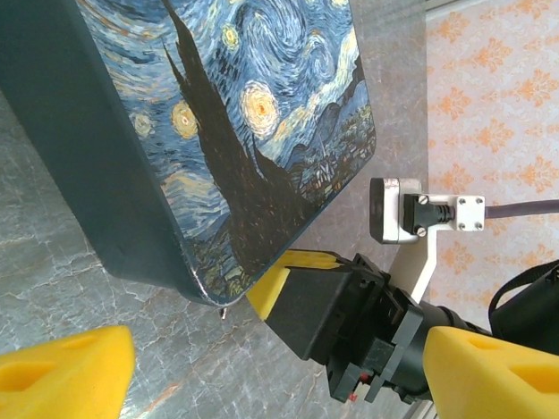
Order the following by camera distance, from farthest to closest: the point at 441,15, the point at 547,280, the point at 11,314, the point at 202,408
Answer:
the point at 441,15 → the point at 202,408 → the point at 547,280 → the point at 11,314

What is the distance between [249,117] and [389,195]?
0.103 m

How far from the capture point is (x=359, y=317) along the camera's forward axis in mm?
203

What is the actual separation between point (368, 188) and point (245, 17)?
1.000ft

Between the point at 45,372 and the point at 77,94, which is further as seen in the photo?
the point at 77,94

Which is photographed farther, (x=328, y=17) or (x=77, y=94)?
(x=328, y=17)

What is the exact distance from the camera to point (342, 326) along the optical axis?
0.202 meters

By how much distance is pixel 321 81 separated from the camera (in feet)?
0.598

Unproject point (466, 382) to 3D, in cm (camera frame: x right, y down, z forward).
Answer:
(4.0, 3.7, 7.5)

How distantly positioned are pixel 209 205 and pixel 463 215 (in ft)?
0.479

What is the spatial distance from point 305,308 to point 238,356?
2.84 inches

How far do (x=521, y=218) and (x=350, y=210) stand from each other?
367mm

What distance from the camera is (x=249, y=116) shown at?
0.139 metres

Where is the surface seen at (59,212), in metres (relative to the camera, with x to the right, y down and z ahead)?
(-0.096, 0.001, 0.151)

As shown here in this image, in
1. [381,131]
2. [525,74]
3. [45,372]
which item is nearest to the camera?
[45,372]

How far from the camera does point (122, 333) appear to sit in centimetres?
8.7

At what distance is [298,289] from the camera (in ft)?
0.659

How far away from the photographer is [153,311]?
0.187 metres

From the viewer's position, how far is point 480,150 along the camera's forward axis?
2.016 feet

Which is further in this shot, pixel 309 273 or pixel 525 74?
pixel 525 74

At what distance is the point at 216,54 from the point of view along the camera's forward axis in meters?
0.125

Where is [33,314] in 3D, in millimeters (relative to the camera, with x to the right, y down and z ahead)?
(-102, 44, 143)

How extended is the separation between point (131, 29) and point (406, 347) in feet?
0.594
